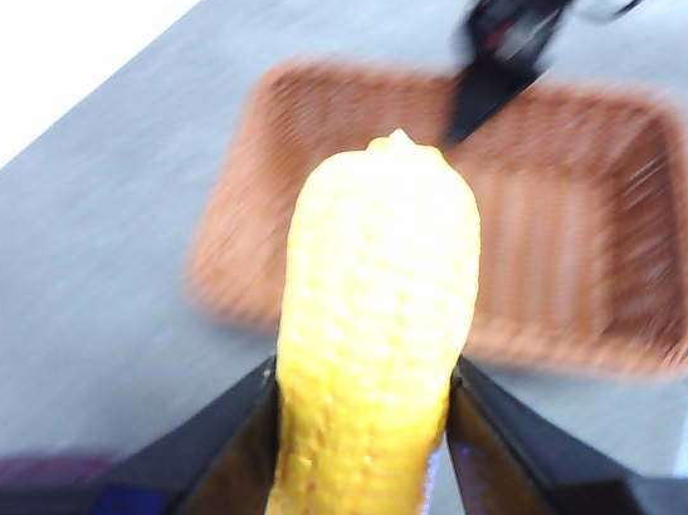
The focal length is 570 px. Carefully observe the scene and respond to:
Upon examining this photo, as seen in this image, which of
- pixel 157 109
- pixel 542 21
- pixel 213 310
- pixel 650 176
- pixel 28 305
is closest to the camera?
pixel 542 21

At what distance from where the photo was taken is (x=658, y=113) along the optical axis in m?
0.447

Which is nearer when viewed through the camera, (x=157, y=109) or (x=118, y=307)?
(x=118, y=307)

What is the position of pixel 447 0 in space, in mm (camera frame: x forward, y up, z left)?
(752, 340, -136)

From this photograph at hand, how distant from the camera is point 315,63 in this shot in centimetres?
48.3

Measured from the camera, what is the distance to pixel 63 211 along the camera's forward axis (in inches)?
24.64

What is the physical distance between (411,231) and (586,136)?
44.3 centimetres

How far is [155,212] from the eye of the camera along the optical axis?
0.599 metres

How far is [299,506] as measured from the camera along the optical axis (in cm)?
11.9

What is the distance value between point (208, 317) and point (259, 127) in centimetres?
17.2

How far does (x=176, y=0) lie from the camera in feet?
2.696

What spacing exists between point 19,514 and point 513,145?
0.496m

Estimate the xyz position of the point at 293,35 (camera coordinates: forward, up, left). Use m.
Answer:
(0.760, 0.294, 0.066)

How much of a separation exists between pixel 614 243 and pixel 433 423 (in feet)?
1.382

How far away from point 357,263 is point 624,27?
0.689 metres

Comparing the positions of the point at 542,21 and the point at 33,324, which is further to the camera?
the point at 33,324

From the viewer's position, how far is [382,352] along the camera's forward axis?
4.31 inches

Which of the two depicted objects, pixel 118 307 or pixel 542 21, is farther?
pixel 118 307

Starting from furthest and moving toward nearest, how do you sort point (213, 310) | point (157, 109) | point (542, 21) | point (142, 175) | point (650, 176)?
point (157, 109) → point (142, 175) → point (213, 310) → point (650, 176) → point (542, 21)

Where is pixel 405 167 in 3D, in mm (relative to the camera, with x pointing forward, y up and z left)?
(112, 18, -12)

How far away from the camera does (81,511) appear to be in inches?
2.57

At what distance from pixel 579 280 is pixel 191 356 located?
1.086 feet

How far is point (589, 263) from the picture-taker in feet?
1.571
